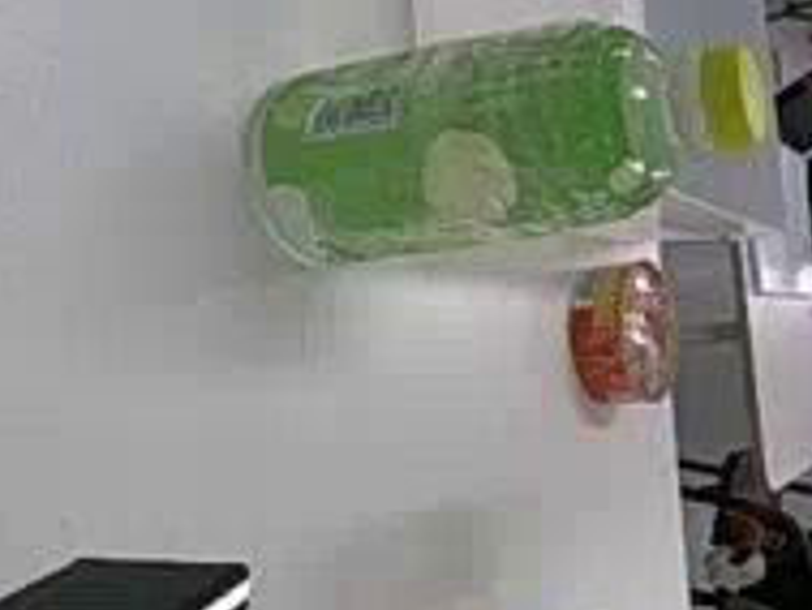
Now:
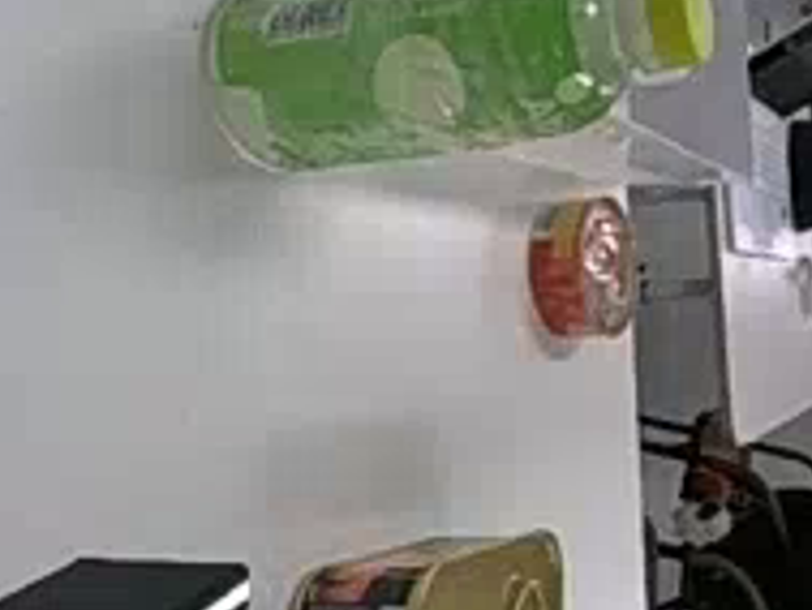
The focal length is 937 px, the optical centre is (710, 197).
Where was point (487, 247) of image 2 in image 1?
[530, 321]
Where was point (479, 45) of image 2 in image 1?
[529, 138]
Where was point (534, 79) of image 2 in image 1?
[586, 169]
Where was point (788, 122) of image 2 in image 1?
[806, 158]
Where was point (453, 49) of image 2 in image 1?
[503, 143]
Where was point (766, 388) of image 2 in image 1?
[797, 431]
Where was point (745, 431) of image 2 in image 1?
[778, 475]
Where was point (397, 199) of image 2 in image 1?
[439, 280]
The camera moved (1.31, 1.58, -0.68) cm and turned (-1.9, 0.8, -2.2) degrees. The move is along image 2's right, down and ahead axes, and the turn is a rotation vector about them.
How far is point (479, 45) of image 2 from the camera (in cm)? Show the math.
In image 1: (529, 138)
Lens distortion: small
Without the rotation = (529, 138) rotated by (1.9, -0.8, 2.2) degrees = (518, 99)
Disparity in y = 99 - 45 = 54 px
Pixels from centre = 99 - 197 = -98 px
Depth = (focal length * move down - pixels from centre * move ahead) / disparity = (937 * 1.58 - (-98) * (-0.68)) / 54 = (1480.46 - 66.64) / 54 = 1413.82 / 54 = 26.2 cm
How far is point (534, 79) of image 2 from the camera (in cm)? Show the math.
In image 1: (586, 169)
Lens distortion: small
Without the rotation = (586, 169) rotated by (1.9, -0.8, 2.2) degrees = (574, 133)
Disparity in y = 133 - 79 = 54 px
Pixels from centre = 133 - 197 = -64 px
Depth = (focal length * move down - pixels from centre * move ahead) / disparity = (937 * 1.58 - (-64) * (-0.68)) / 54 = (1480.46 - 43.52) / 54 = 1436.94 / 54 = 26.6 cm
